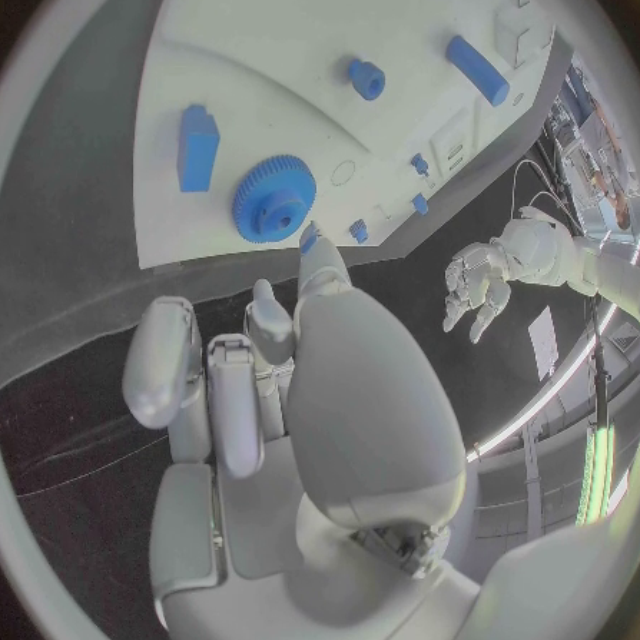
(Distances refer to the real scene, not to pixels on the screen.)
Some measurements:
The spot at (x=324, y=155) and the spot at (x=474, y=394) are 1267 mm apart.
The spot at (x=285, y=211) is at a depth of 119 mm.
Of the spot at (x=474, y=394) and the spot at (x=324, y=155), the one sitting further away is the spot at (x=474, y=394).
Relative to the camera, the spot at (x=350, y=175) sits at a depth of 153 mm.
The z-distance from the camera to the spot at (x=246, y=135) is 81 mm.
